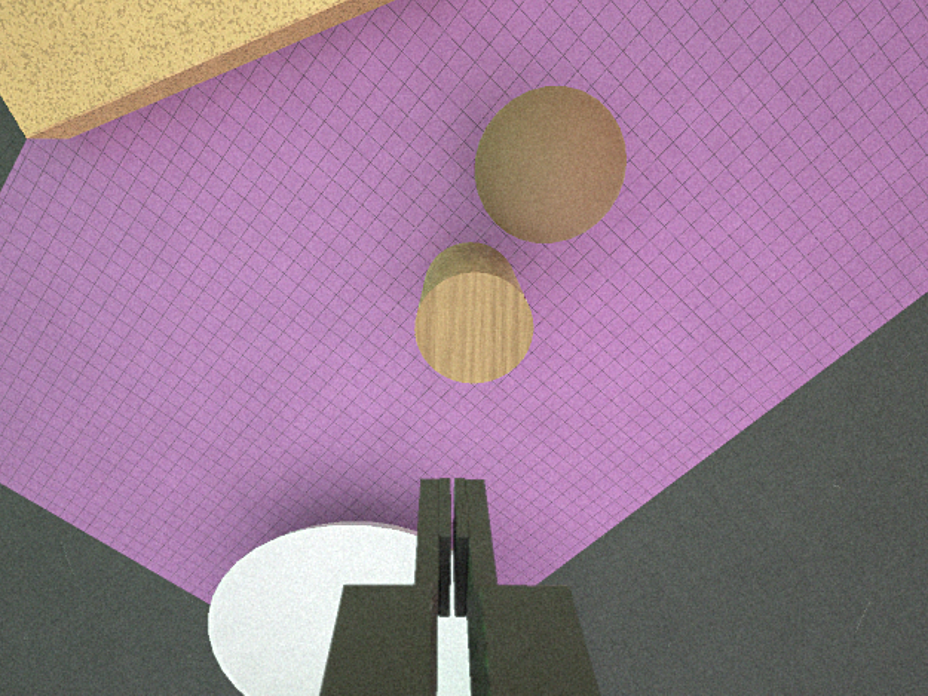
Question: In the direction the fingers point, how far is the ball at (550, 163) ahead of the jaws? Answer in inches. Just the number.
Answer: 3

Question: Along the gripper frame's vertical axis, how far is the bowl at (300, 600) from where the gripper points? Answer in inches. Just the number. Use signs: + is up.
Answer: -8

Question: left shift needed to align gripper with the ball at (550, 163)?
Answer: No

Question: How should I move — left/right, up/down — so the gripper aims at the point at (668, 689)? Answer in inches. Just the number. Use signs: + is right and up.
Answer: (+6, -11)

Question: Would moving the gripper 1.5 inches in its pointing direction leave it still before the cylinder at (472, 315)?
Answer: Yes

